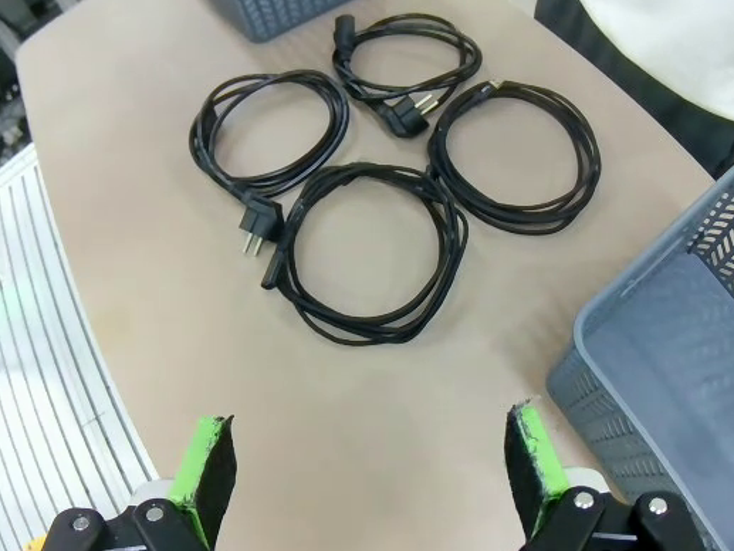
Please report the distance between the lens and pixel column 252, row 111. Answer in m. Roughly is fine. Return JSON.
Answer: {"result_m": 0.53}
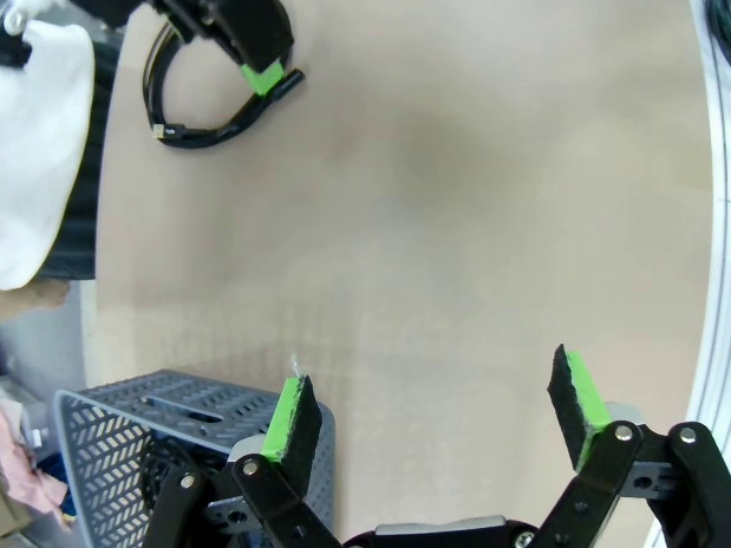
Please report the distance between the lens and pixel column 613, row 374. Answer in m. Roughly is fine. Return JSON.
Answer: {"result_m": 0.29}
